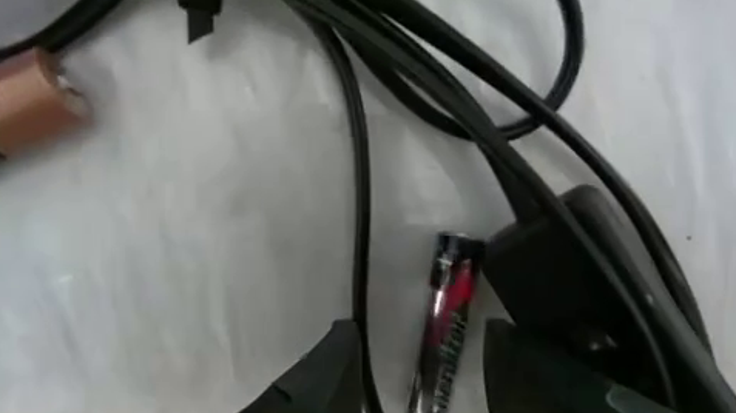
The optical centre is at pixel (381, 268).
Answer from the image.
Question: where's the black-and-red battery relative to the fingertips? xyz in cm, axes x right, y down, z forward
Answer: [0.4, -0.4, 0.9]

Question: Report the 3D vector pointing from the gripper's fingertips to the black plug. Axes: x right, y down, z forward. Units: cm.
Answer: [3.1, -1.4, -0.9]

